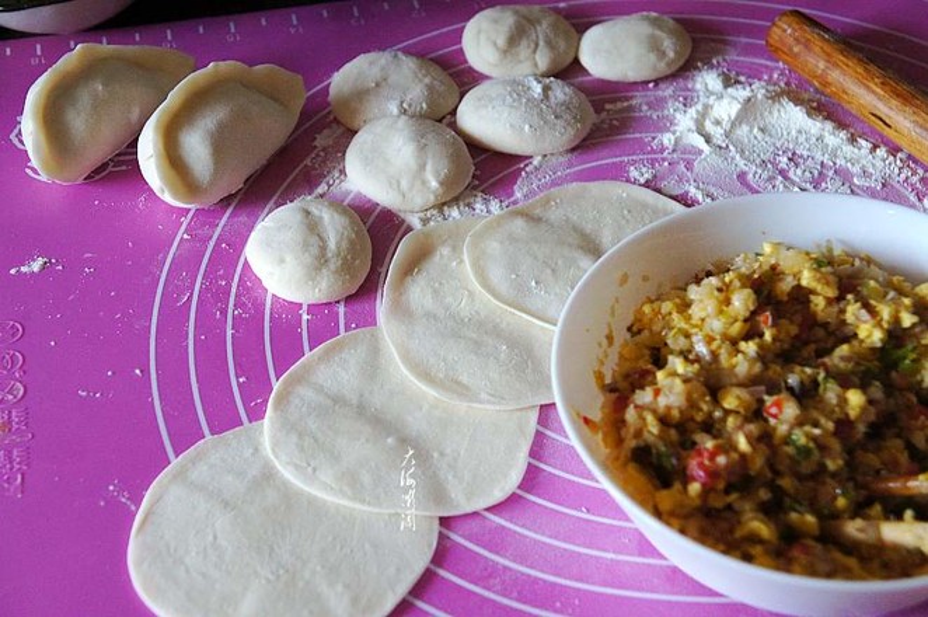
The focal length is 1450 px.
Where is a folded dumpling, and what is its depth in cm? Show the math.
Position in the image: (96, 104)
Endpoints: (30, 153), (173, 49)
Size in pixels = √((173 − 30)² + (153 − 49)²) = 177 px
True size ≈ 8.6 cm
Distance from the camera = focal length × true size ÷ size in pixels = 1450 × 8.6 ÷ 177 = 70.5 cm
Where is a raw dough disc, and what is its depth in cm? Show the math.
Position in the image: (389, 435)
Endpoints: (271, 398), (523, 471)
Size in pixels = √((523 − 271)² + (471 − 398)²) = 262 px
True size ≈ 11.0 cm
Distance from the camera = focal length × true size ÷ size in pixels = 1450 × 11.0 ÷ 262 = 60.9 cm
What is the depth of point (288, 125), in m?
0.719
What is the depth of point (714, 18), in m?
0.782
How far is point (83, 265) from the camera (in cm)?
67.9
